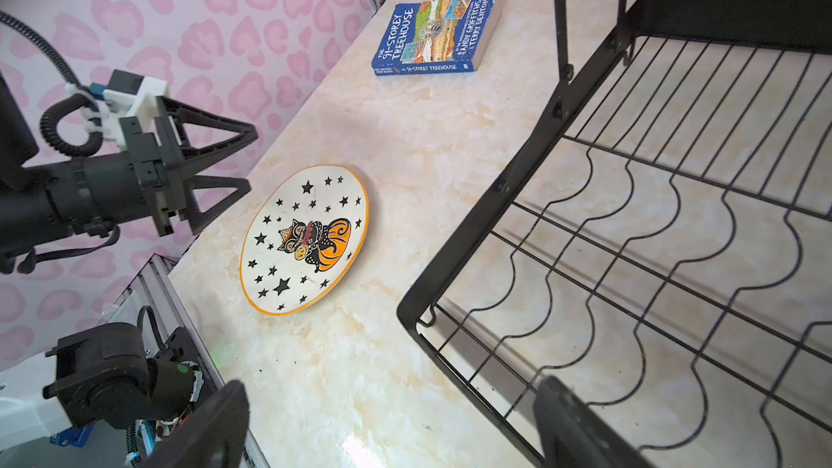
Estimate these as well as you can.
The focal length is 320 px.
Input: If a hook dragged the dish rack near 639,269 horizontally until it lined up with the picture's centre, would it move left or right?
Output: left
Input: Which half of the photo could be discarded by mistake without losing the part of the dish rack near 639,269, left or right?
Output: left
